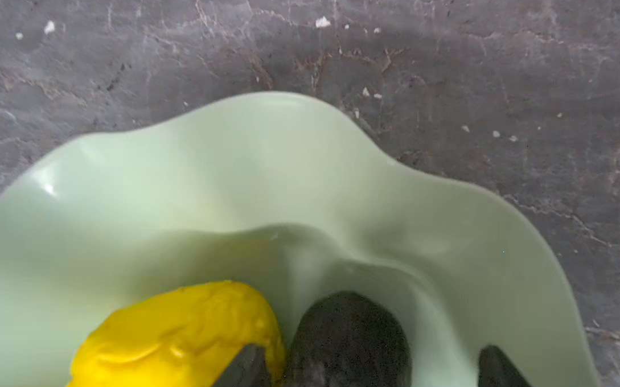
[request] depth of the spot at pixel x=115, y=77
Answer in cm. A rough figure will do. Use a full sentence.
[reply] Measured from the camera, the spot at pixel x=115, y=77 is 20 cm away.
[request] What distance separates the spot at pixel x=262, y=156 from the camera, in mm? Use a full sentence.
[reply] Seen from the camera, the spot at pixel x=262, y=156 lies at a depth of 128 mm.
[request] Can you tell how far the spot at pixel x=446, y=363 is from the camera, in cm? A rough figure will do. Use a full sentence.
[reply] The distance from the camera to the spot at pixel x=446, y=363 is 14 cm.
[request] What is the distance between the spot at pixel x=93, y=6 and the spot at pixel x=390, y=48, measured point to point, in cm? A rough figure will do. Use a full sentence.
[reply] From the spot at pixel x=93, y=6 to the spot at pixel x=390, y=48 it is 15 cm.
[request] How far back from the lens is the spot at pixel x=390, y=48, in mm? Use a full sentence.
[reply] The spot at pixel x=390, y=48 sits 164 mm from the camera.
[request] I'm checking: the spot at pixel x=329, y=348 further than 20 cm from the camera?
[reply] no
